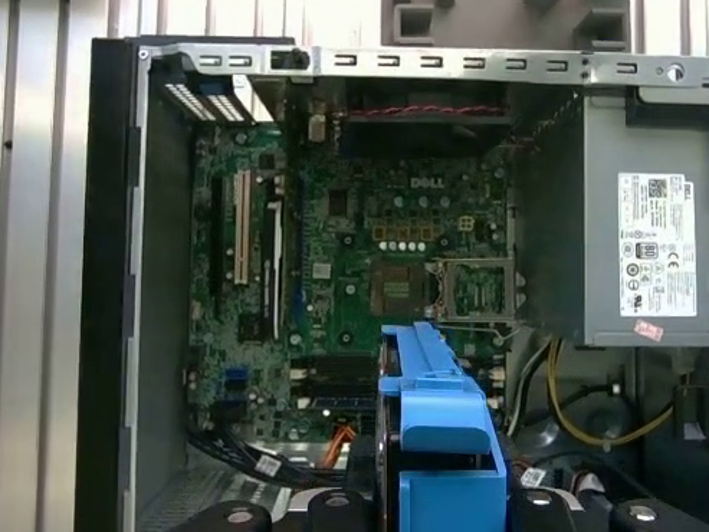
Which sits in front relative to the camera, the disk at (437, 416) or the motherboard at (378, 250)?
The disk, by the look of it.
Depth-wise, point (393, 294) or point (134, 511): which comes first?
Point (134, 511), I think.
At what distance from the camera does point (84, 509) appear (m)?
It's about 0.288 metres away.
